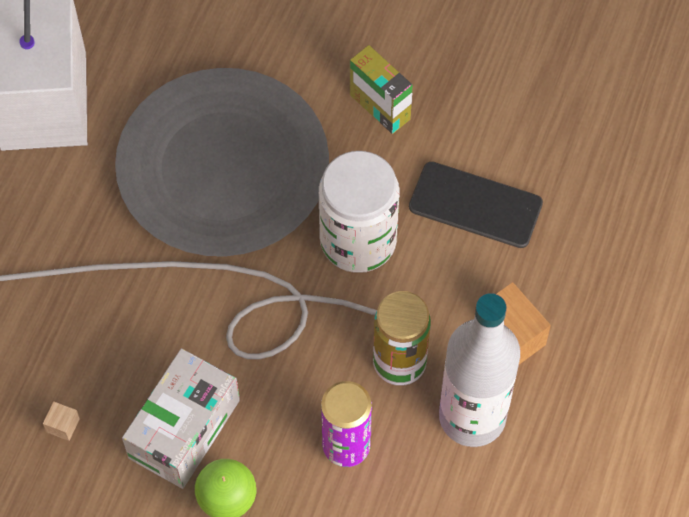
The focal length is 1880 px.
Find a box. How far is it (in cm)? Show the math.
Pixel: (182, 418)
Edges: (148, 469), (214, 366)
Apparent span = √((214 − 148)² + (469 − 366)²) = 122 px
True span ≈ 13.4 cm
Depth = focal length × true span / apparent span = 1880 × 13.4 / 122 = 206.5 cm
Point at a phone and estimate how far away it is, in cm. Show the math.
Pixel: (475, 204)
Edges: (417, 185), (534, 223)
Apparent span = √((534 − 417)² + (223 − 185)²) = 123 px
True span ≈ 14.7 cm
Depth = focal length × true span / apparent span = 1880 × 14.7 / 123 = 224.7 cm
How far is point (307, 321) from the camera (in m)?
2.164
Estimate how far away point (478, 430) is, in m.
2.051
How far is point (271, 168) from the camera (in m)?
2.245
